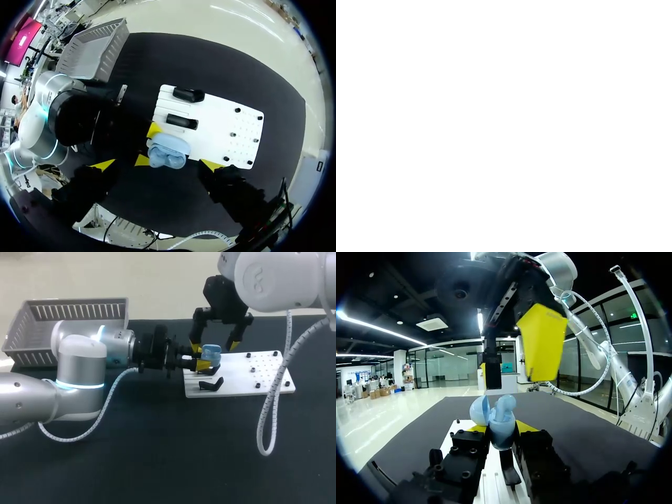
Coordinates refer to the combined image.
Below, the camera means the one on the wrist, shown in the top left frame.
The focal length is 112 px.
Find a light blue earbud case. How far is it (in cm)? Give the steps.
Pixel: (168, 152)
Endpoints: (148, 146), (185, 159)
Apparent size = √((185 − 148)² + (159 − 146)²) = 39 px
True size ≈ 4.8 cm
Depth = focal length × true size ÷ apparent size = 112 × 4.8 ÷ 39 = 13.8 cm
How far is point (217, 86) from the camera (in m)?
0.244
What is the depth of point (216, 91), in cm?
24.4
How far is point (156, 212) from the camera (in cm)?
25.8
